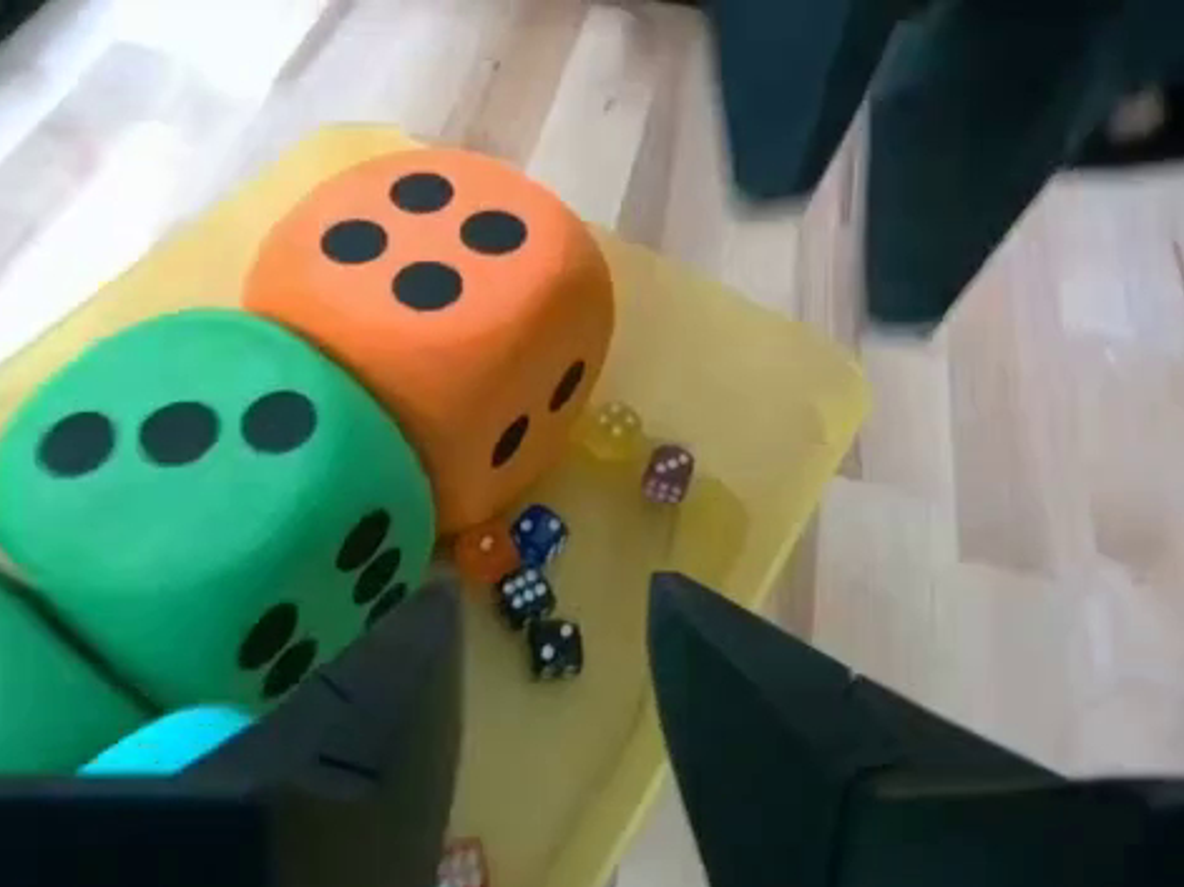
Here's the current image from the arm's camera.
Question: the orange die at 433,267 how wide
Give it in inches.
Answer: Probably around 3.9 inches.

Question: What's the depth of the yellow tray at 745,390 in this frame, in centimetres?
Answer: Depth: 25.8 centimetres.

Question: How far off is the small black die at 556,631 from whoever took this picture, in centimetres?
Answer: 22.5 centimetres, roughly.

